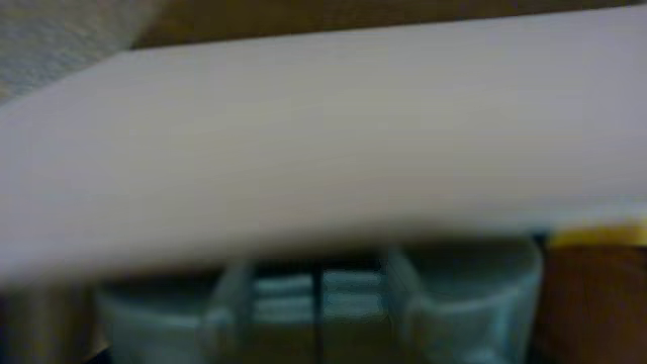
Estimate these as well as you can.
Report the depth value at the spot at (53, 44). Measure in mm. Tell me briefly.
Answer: Somewhere near 108 mm.
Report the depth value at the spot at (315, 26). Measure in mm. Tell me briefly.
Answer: Somewhere near 112 mm.
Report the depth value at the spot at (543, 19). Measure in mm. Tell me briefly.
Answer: Somewhere near 119 mm.
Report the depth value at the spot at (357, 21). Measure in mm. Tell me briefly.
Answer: Somewhere near 113 mm.
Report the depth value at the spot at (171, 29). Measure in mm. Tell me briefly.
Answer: Somewhere near 109 mm.
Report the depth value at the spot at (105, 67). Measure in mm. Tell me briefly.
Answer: Somewhere near 113 mm.
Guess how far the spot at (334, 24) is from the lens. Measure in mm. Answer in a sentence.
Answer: I'd say 112 mm.
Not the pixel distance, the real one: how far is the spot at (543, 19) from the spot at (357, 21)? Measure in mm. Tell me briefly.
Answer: ~69 mm
